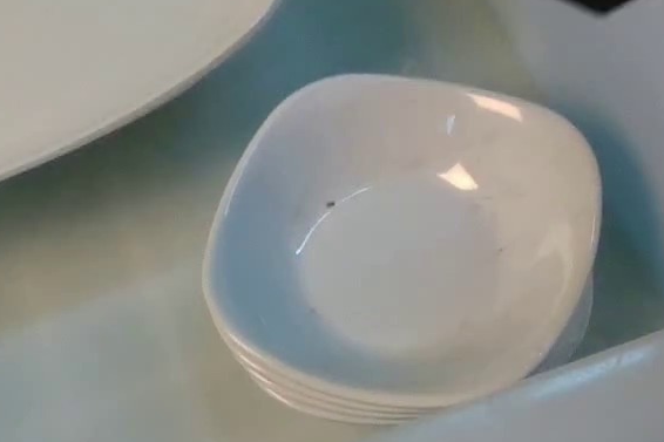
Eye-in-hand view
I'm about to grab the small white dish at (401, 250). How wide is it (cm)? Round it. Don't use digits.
Thirteen centimetres
